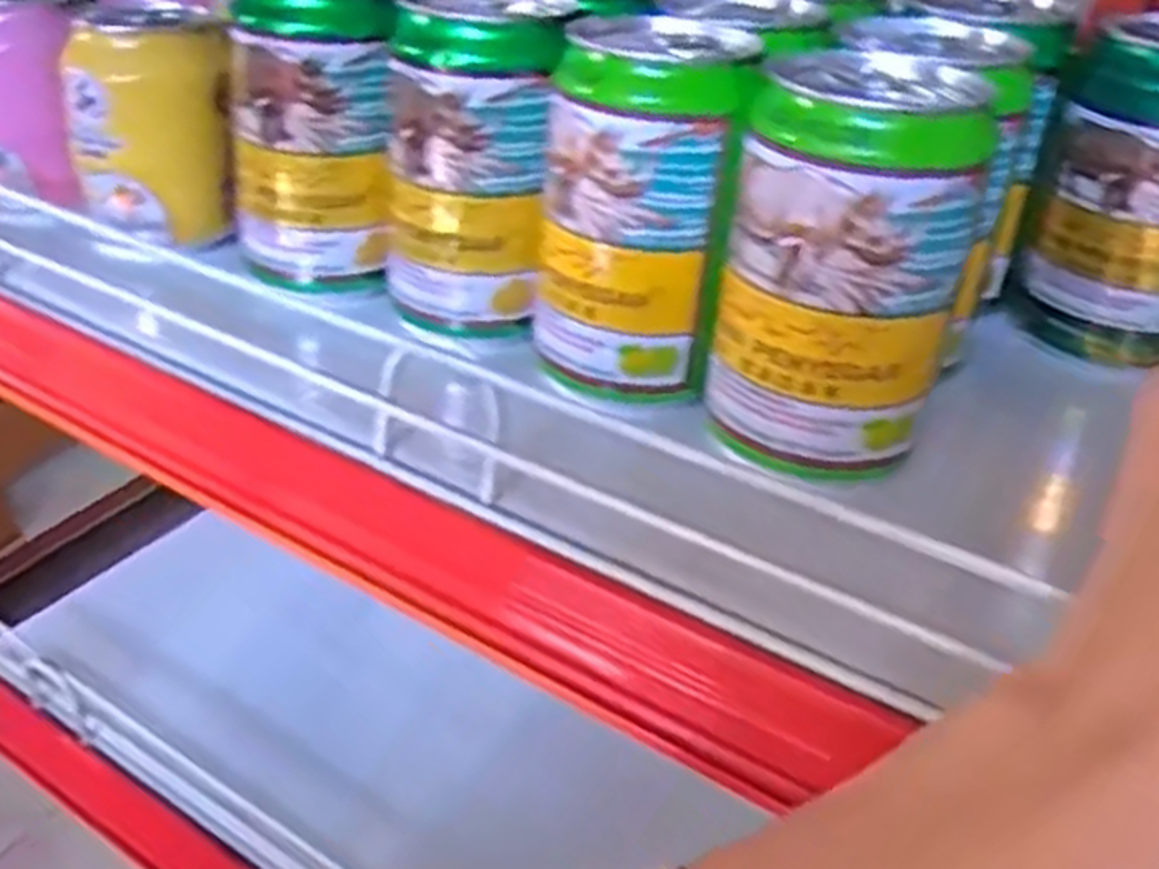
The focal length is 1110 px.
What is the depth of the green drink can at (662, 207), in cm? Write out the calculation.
Edges: (667, 17), (593, 396)
Actual size ≈ 12.2 cm
Size in pixels = √((667 − 593)² + (396 − 17)²) = 386 px
Depth = focal length × actual size ÷ size in pixels = 1110 × 12.2 ÷ 386 = 35.1 cm
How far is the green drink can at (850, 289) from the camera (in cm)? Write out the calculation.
Edges: (889, 54), (798, 473)
Actual size ≈ 12.3 cm
Size in pixels = √((889 − 798)² + (473 − 54)²) = 429 px
Depth = focal length × actual size ÷ size in pixels = 1110 × 12.3 ÷ 429 = 31.8 cm
